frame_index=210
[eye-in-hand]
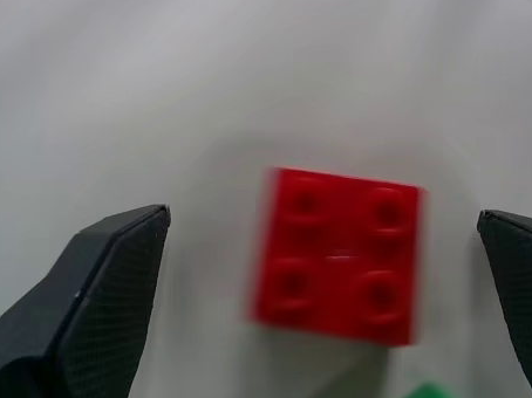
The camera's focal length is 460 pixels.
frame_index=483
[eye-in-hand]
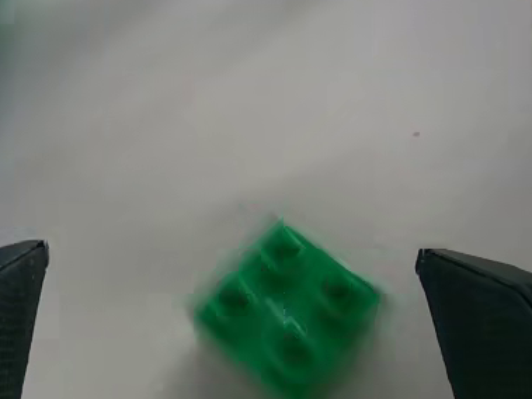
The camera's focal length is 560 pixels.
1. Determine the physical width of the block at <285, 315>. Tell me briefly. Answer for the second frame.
Around 34mm across.
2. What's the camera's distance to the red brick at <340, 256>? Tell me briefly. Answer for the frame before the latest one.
About 92mm from the camera.
